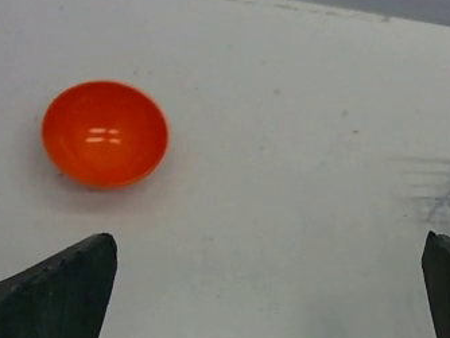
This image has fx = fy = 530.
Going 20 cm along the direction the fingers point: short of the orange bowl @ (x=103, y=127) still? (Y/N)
Y
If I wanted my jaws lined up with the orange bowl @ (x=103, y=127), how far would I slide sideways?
left by 17.6 cm
